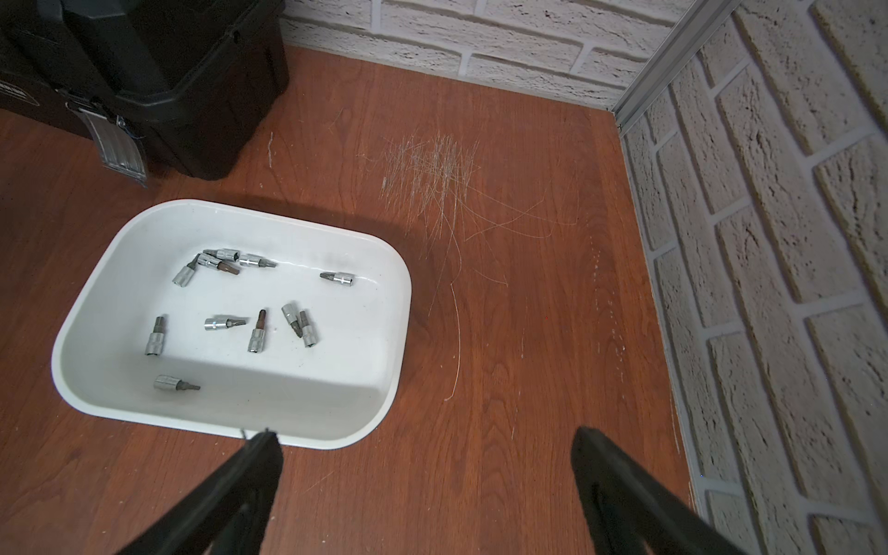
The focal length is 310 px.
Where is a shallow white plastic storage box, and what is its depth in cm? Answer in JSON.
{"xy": [288, 408], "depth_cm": 27.6}
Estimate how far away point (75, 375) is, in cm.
22.0
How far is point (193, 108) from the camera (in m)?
0.271
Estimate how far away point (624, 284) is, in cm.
38.6
